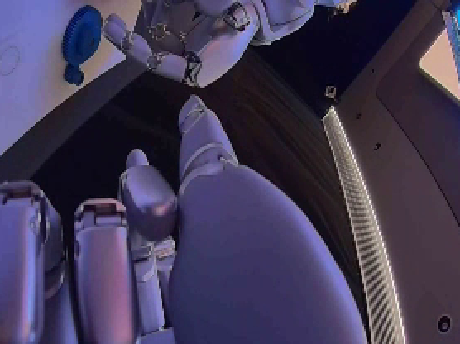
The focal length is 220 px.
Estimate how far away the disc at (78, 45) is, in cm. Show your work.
True size ≈ 7.6 cm
Edges: (64, 77), (95, 9)
Size in the image = √((95 − 64)² + (77 − 9)²) = 75 px
Depth = focal length × true size ÷ size in the image = 220 × 7.6 ÷ 75 = 22.3 cm
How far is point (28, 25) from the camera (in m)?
0.141
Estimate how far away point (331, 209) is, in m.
1.676
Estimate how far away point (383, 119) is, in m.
1.906
